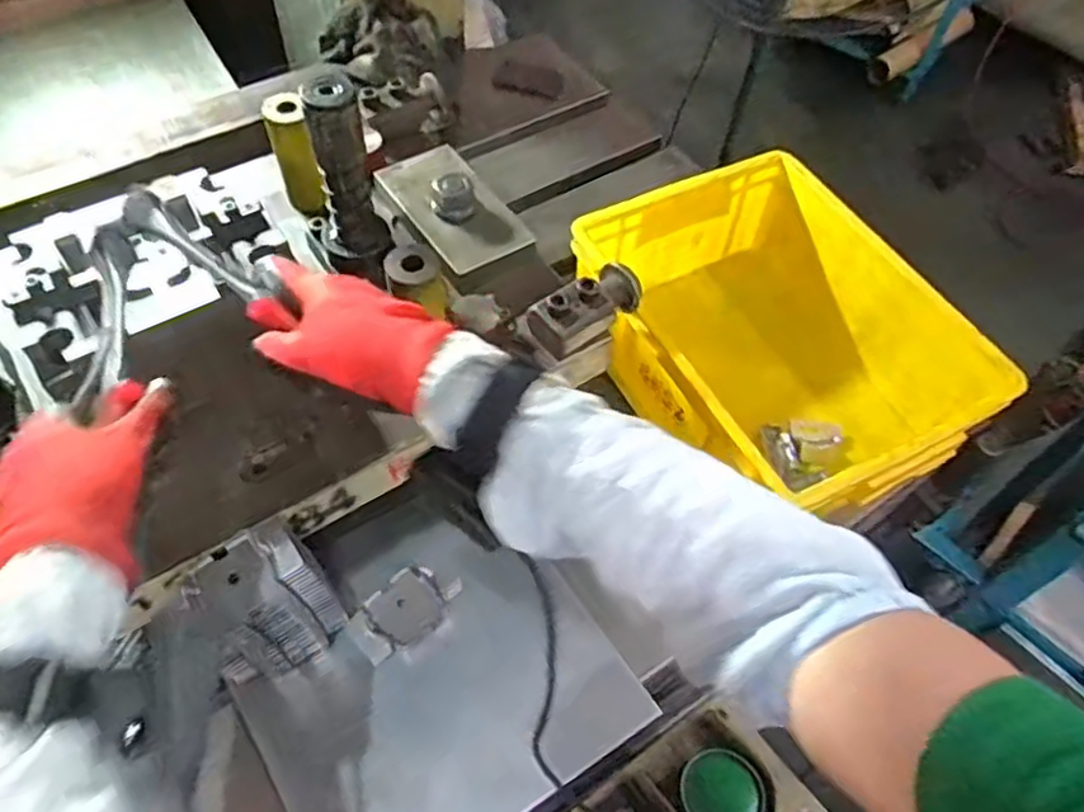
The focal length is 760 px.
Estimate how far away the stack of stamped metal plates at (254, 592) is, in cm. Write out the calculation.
Edge pixels: (228, 540), (298, 668)
Real size: about 10.3 cm
Size in the image = sqrt((298 - 228)^2 + (668 - 540)^2) = 146 px
Distance from the camera = focal length * real size / size in the image = 760 * 10.3 / 146 = 53.6 cm
